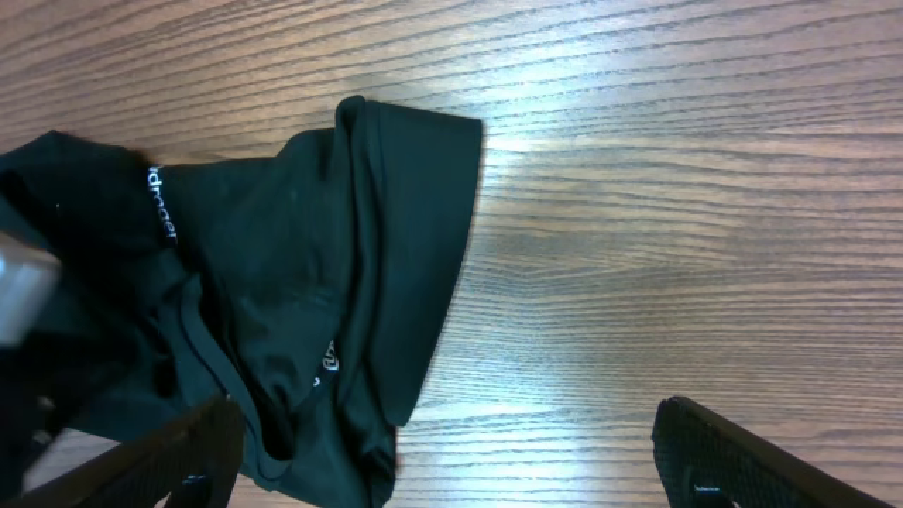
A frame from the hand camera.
Sideways move to line up with the black garment at pixel (x=271, y=265), please.
(A) right 11 centimetres (B) left 11 centimetres
(B) left 11 centimetres
10 centimetres forward along the gripper axis — would that still leave it short of the black garment at pixel (x=271, y=265)?
(A) No (B) Yes
(B) Yes
